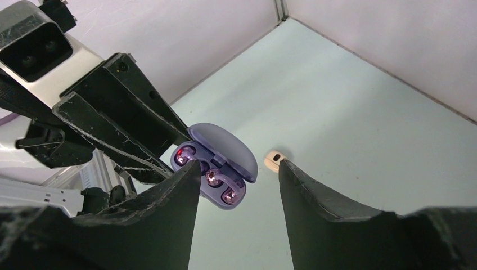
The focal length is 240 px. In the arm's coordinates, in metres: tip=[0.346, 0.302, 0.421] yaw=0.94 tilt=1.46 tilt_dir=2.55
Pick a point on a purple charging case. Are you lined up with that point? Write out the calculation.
Purple charging case: at (224, 154)
Where the gripper would land, going straight down: (248, 177)
Offset right in the image ≈ -0.014 m
Offset up in the image ≈ 0.013 m
Image right, in the arm's axes = (cos(yaw), sin(yaw)) = (cos(0.94), sin(0.94)) = (0.590, 0.808)
Image up, in the arm's axes = (-sin(yaw), cos(yaw)) = (-0.808, 0.590)
Move = offset right × image right + offset up × image up = -0.014 × (0.590, 0.808) + 0.013 × (-0.808, 0.590) = (-0.019, -0.004) m
Goal = tip + move = (0.346, 0.302) + (-0.019, -0.004) = (0.327, 0.298) m
Distance to move = √((-0.019)² + (-0.004)²) = 0.019 m
Lined up (within 0.02 m)? 0.019 < 0.02, so yes
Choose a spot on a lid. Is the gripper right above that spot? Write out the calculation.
Lid: at (207, 133)
Where the gripper would land, going straight down: (248, 177)
Offset right in the image ≈ -0.023 m
Offset up in the image ≈ 0.026 m
Image right, in the arm's axes = (cos(yaw), sin(yaw)) = (cos(0.94), sin(0.94)) = (0.590, 0.808)
Image up, in the arm's axes = (-sin(yaw), cos(yaw)) = (-0.808, 0.590)
Move = offset right × image right + offset up × image up = -0.023 × (0.590, 0.808) + 0.026 × (-0.808, 0.590) = (-0.035, -0.003) m
Goal = tip + move = (0.346, 0.302) + (-0.035, -0.003) = (0.311, 0.299) m
Distance to move = √((-0.035)² + (-0.003)²) = 0.035 m
Lined up (within 0.02 m)? 0.035 ≥ 0.02, so no
